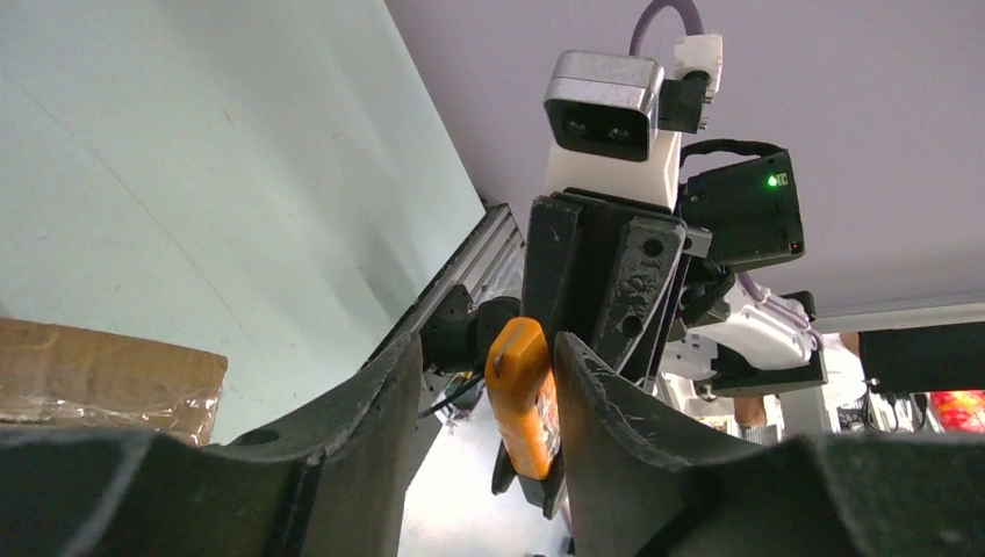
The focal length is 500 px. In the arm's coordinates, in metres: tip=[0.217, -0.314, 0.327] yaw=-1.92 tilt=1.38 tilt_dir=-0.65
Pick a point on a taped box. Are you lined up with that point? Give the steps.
Taped box: pixel (84, 377)
Where the gripper would land, going straight down: (487, 339)
Error right in the picture ≈ -0.050 m
Error up in the picture ≈ -0.006 m
Picture right, in the arm's axes = (cos(yaw), sin(yaw)) = (cos(-1.92), sin(-1.92)) = (-0.342, -0.940)
Picture up, in the arm's axes = (-sin(yaw), cos(yaw)) = (0.940, -0.342)
Move = error right · picture right + error up · picture up = -0.050 · (-0.342, -0.940) + (-0.006) · (0.940, -0.342) = (0.011, 0.049) m
Target = tip + move = (0.217, -0.314) + (0.011, 0.049) = (0.228, -0.265) m
Length of the move = √(0.011² + 0.049²) = 0.050 m
Lined up (within 0.02 m)? 0.050 ≥ 0.02, so no
